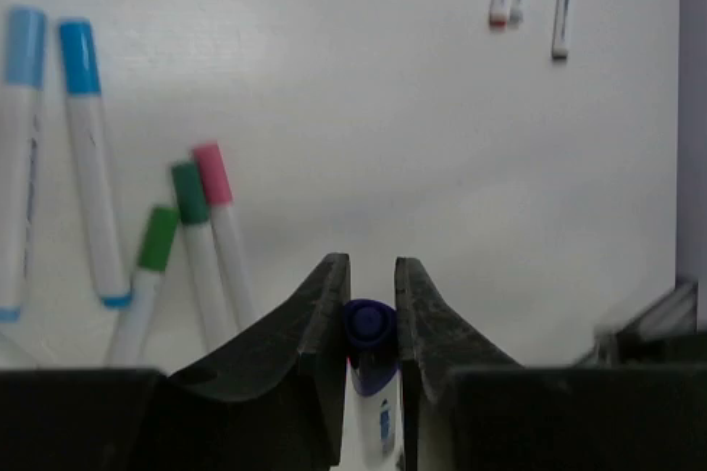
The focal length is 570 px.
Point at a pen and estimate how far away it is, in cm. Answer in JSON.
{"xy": [19, 97], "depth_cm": 21.6}
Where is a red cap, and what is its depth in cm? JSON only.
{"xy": [212, 170], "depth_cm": 27.1}
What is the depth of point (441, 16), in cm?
37.6
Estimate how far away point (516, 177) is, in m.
0.451
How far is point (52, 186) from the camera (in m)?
0.230
